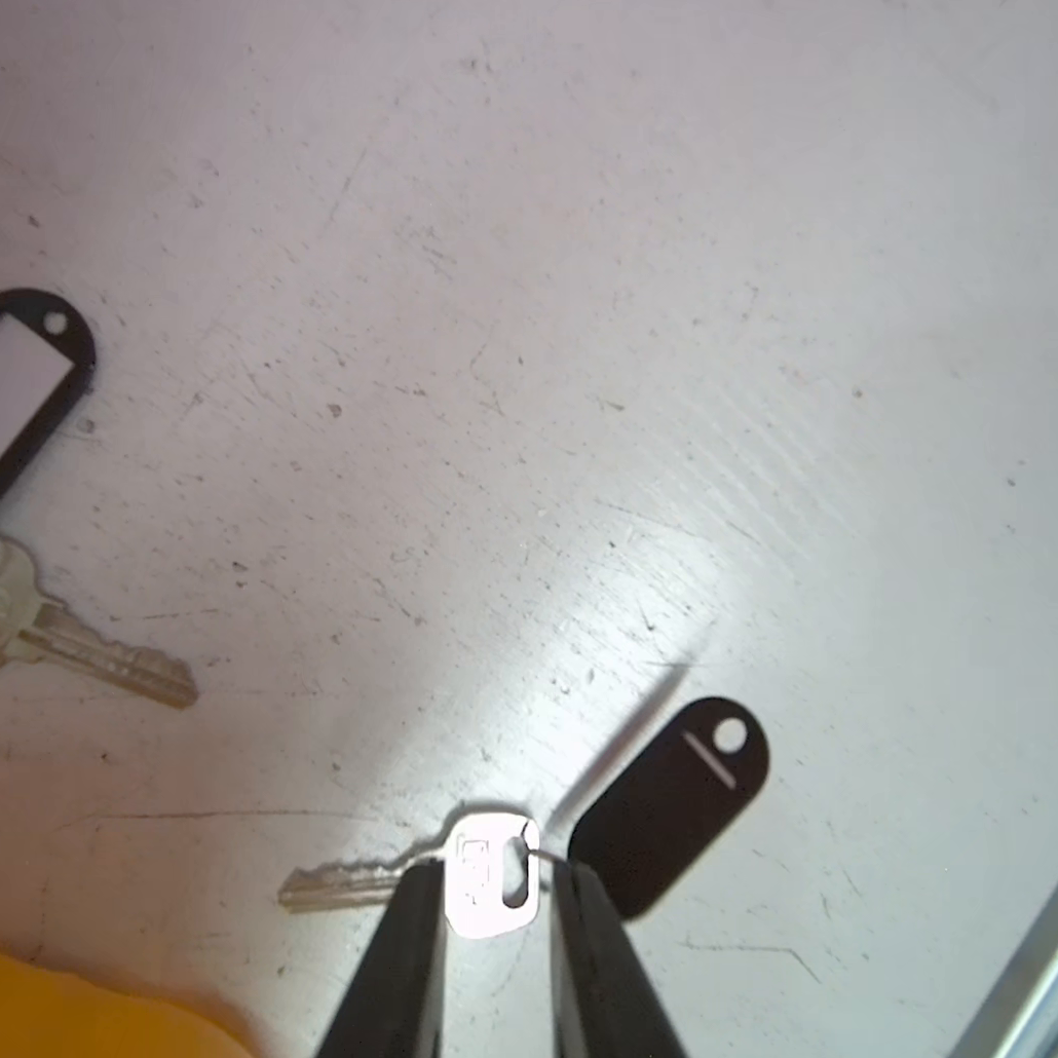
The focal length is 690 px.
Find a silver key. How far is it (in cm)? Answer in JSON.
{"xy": [491, 873], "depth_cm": 14.5}
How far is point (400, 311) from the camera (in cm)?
13.5
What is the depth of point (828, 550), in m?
0.155
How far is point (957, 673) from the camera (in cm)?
16.3
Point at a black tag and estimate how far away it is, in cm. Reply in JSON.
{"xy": [672, 803], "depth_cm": 15.2}
